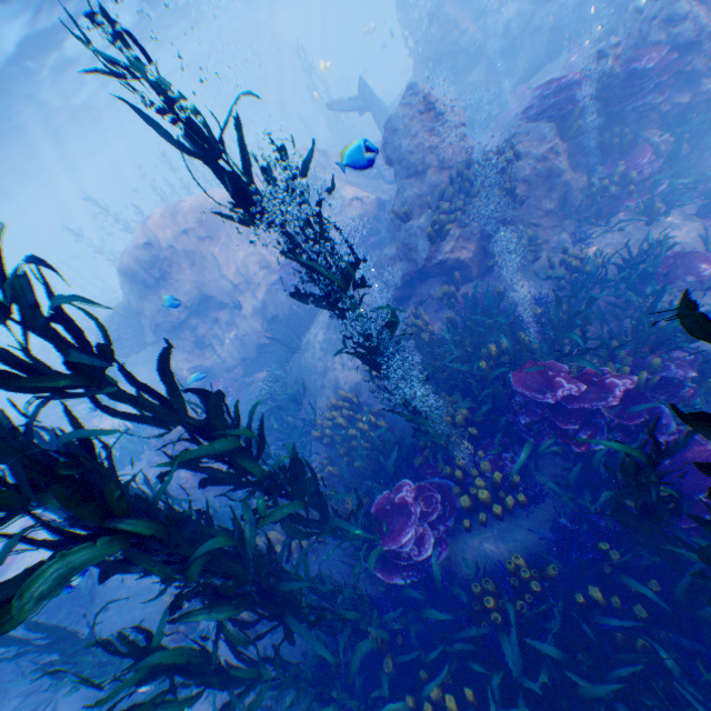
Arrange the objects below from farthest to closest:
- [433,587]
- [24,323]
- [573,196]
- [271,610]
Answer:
[573,196], [433,587], [271,610], [24,323]

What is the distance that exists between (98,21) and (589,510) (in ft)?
24.4

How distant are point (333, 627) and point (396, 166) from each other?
1000 cm

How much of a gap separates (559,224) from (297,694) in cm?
1031

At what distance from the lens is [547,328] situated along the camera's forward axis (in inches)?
297

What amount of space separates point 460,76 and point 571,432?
2005 cm

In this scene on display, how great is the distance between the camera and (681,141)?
834cm

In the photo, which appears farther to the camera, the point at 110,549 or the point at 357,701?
the point at 357,701

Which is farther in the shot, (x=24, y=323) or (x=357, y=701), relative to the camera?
(x=357, y=701)

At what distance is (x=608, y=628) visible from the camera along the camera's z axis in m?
4.45

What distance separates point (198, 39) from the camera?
33844mm

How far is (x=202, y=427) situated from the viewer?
11.7 ft

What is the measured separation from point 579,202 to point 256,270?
1067 centimetres

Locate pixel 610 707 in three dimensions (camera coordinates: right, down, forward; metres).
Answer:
(2.91, 4.01, 4.05)

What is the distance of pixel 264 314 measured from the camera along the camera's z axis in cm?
1352

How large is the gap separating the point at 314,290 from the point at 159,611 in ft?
32.8

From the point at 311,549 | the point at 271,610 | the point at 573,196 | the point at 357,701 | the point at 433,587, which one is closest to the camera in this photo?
the point at 271,610

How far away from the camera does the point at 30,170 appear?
111 ft

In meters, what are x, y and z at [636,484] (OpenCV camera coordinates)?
(2.86, 1.32, 3.62)

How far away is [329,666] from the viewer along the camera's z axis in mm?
4945

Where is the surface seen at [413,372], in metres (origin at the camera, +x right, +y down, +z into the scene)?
(1.41, 0.42, 8.57)

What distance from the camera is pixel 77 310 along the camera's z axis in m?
38.0

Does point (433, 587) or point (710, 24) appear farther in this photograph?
point (710, 24)
